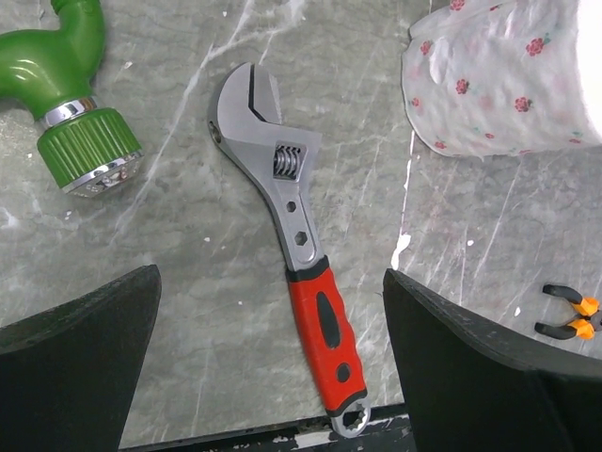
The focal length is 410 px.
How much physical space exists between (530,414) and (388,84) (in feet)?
0.864

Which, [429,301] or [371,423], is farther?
[371,423]

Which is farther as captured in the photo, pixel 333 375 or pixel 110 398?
pixel 333 375

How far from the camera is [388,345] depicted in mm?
314

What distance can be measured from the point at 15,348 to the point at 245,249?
0.571ft

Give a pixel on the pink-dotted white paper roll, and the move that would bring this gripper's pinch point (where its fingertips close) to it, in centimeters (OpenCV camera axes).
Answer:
[529, 80], offset (13.6, -9.8, 7.5)

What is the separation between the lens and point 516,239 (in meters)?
0.390

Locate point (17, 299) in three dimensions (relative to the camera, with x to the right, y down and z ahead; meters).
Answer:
(-0.133, 0.035, 0.184)

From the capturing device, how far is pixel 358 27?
273mm

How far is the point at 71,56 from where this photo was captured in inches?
6.54

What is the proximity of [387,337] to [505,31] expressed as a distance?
0.708ft

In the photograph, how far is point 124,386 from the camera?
11.4cm

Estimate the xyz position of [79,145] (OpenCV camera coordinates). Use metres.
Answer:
(-0.090, -0.033, 0.161)

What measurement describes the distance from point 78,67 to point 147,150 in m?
0.051

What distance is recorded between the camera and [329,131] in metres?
0.267

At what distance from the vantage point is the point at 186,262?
0.225 metres

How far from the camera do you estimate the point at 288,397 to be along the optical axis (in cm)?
26.9

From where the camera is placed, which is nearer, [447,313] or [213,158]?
[447,313]
